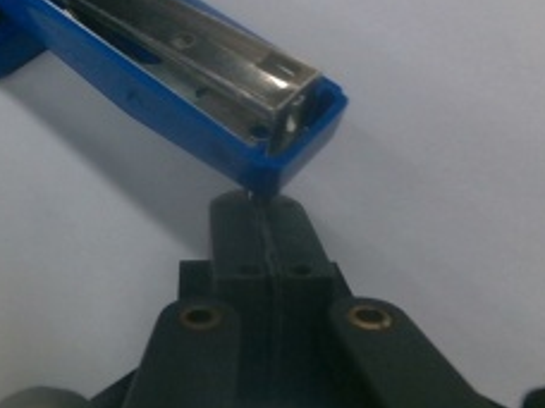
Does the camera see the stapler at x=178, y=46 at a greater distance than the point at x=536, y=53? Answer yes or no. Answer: No
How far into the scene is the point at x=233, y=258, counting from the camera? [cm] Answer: Around 8.0 centimeters.
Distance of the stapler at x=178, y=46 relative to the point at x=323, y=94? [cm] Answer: It comes to 2.9 centimeters.
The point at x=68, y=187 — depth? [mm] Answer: 119 millimeters or so.
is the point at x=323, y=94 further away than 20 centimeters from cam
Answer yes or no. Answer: No
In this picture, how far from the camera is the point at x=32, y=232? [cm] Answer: 11.2 centimeters or so.
